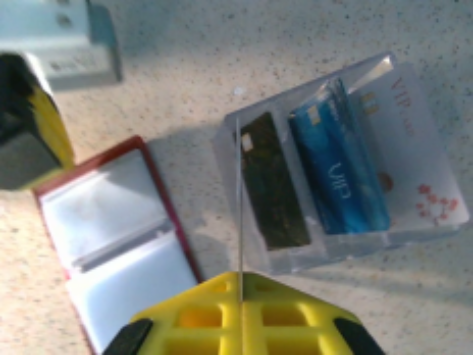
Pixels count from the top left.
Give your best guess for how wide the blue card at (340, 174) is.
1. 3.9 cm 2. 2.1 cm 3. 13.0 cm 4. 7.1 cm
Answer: 1
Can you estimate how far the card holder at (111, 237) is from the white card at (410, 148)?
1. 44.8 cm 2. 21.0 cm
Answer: 2
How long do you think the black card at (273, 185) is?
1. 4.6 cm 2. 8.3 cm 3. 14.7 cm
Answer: 2
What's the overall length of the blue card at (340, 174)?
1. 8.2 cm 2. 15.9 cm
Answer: 1
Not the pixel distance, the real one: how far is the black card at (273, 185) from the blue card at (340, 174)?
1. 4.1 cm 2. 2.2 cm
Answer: 1
